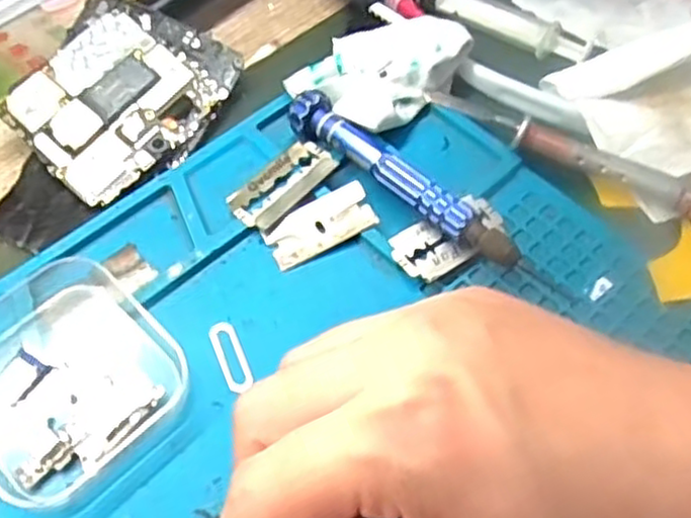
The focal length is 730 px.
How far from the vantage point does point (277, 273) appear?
25.6cm

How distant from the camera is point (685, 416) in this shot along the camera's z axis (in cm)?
16.2

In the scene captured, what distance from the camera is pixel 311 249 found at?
259 millimetres

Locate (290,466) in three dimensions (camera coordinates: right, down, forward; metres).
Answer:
(-0.012, 0.045, 0.160)

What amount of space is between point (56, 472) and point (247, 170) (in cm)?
12.4

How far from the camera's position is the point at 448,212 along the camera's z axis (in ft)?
0.830

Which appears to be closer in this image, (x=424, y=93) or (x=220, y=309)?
(x=220, y=309)

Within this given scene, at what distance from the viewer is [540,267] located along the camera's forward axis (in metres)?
0.260

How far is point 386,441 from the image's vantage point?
150mm

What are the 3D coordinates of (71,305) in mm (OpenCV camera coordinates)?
(-92, 15, 244)

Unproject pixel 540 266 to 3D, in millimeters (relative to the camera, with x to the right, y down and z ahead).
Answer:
(69, 3, 260)

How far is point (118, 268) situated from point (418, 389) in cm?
14.0

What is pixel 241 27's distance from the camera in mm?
331

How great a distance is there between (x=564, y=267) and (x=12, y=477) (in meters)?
0.190

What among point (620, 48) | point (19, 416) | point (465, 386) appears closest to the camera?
point (465, 386)

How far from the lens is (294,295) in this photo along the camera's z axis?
252 mm

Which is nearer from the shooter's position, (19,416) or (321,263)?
(19,416)

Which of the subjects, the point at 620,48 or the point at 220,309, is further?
the point at 620,48

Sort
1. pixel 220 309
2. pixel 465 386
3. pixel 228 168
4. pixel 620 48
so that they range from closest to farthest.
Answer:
pixel 465 386 → pixel 220 309 → pixel 228 168 → pixel 620 48

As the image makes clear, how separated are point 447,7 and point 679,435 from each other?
0.227m

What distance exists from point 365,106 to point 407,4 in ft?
0.216

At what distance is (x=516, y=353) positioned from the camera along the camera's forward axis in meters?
0.168

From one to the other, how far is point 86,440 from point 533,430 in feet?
0.443
